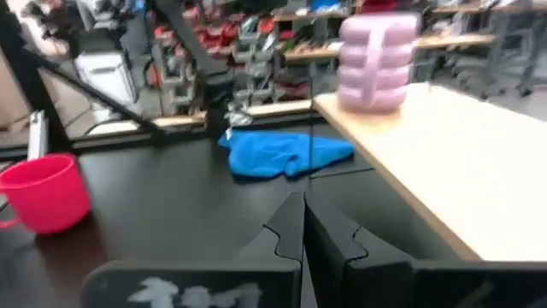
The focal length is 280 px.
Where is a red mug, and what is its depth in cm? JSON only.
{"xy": [43, 186], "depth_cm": 35.8}
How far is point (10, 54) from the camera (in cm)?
52.4
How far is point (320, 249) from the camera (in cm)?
7.4
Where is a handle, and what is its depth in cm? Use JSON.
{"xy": [371, 68], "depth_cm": 30.7}
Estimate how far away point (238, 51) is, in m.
2.131
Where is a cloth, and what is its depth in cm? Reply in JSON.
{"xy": [268, 153], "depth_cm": 53.3}
